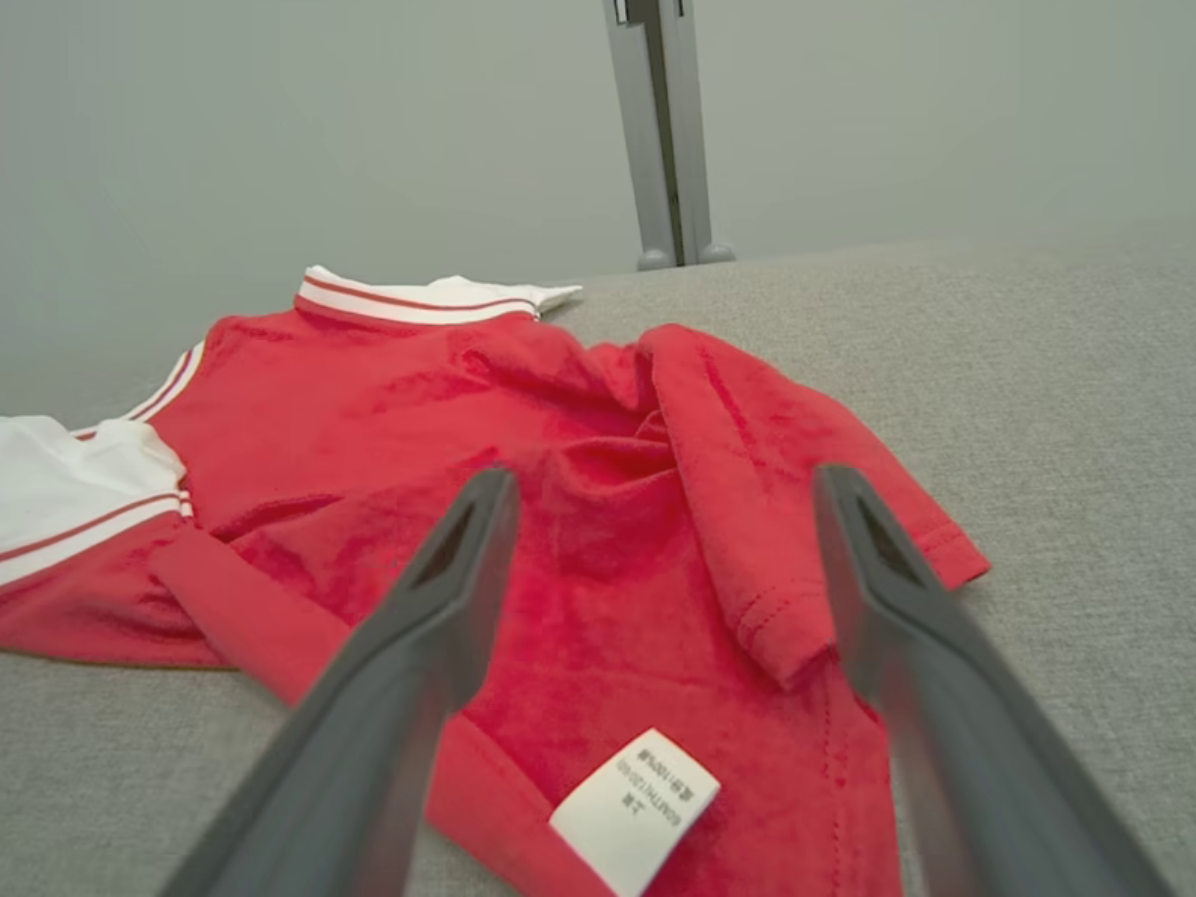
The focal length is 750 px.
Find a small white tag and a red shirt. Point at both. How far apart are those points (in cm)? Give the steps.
Small white tag: pixel (634, 813), depth ≈ 16.1 cm
Red shirt: pixel (639, 598), depth ≈ 20.6 cm
Gap across the image ≈ 3.7 cm
Depth gap = 20.6 - 16.1 = 4.5 cm
Distance = √(gap across the image² + depth gap²) = √(3.7² + 4.5²) = 5.8 cm
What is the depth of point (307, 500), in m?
0.278
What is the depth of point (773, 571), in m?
0.177
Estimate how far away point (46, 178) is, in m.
0.834
